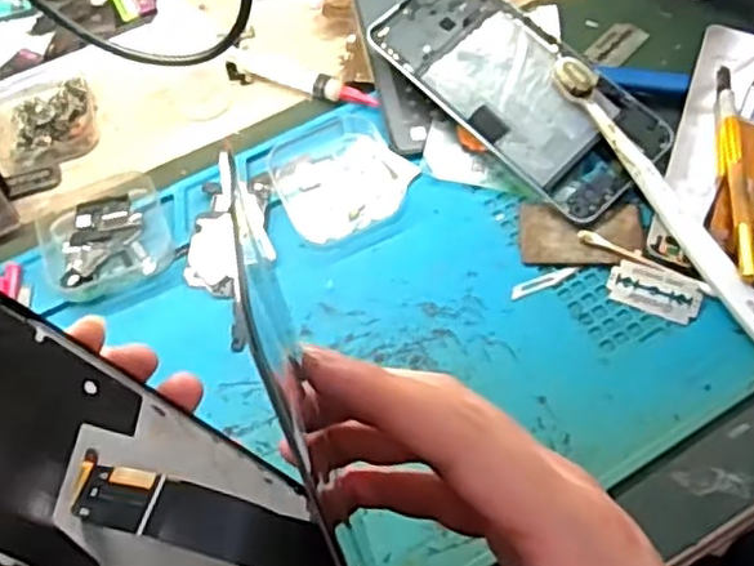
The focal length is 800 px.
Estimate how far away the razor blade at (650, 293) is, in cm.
38.6
